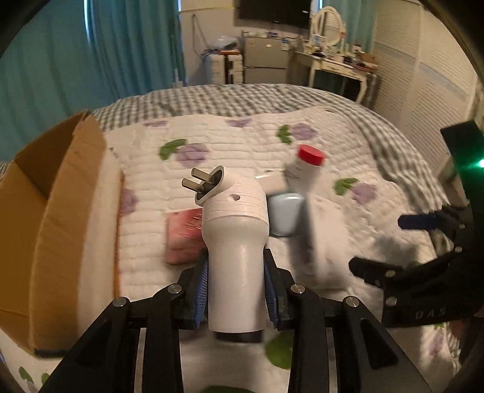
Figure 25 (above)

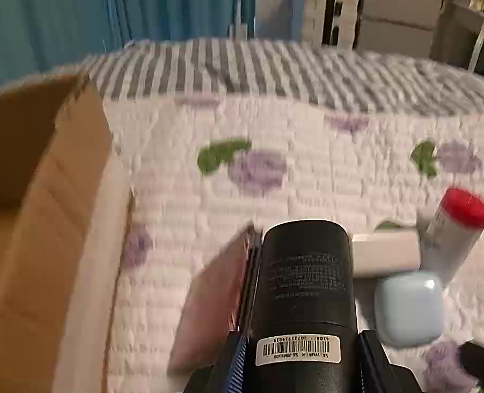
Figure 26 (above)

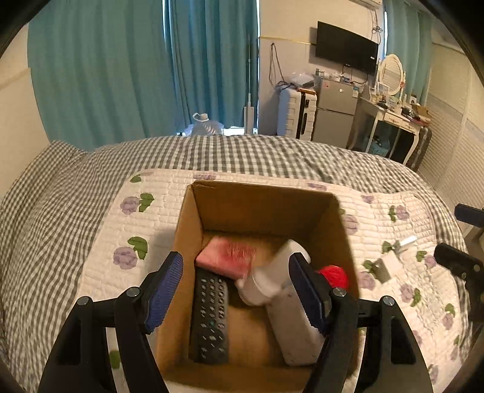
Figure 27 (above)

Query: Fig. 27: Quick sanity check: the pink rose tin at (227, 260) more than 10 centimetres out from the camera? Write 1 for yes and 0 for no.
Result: 1
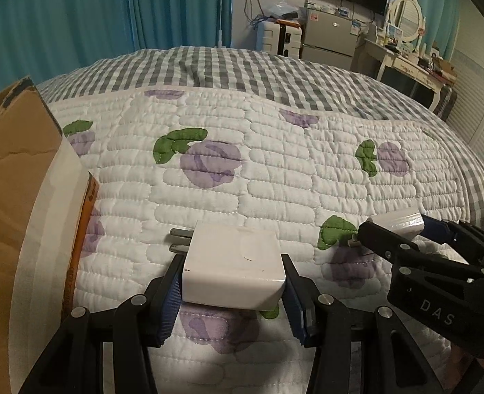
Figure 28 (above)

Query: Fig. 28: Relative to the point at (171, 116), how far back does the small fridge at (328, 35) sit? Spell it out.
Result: ninety centimetres
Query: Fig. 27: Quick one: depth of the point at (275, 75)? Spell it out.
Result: one hundred fifty-four centimetres
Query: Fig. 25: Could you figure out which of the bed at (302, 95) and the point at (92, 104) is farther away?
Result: the point at (92, 104)
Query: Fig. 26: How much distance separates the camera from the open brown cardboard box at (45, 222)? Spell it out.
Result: twelve centimetres
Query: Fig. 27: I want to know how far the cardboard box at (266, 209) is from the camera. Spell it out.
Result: twenty-five centimetres
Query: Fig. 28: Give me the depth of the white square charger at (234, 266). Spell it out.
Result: ten centimetres
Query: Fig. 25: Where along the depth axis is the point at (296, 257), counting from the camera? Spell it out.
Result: nineteen centimetres
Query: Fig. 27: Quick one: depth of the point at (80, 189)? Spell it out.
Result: thirty-nine centimetres
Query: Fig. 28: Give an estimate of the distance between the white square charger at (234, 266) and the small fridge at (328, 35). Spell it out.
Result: one hundred sixty-five centimetres
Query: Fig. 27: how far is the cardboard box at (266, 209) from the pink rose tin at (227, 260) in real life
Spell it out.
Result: nine centimetres
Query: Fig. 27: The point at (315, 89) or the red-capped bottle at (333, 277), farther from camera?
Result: the point at (315, 89)
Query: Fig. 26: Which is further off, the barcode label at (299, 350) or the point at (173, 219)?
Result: the point at (173, 219)
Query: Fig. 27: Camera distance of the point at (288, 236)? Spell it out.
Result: twenty-nine centimetres
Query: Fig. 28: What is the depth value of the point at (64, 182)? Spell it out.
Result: ten centimetres
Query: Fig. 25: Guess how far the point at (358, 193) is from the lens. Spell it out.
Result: twenty-two centimetres
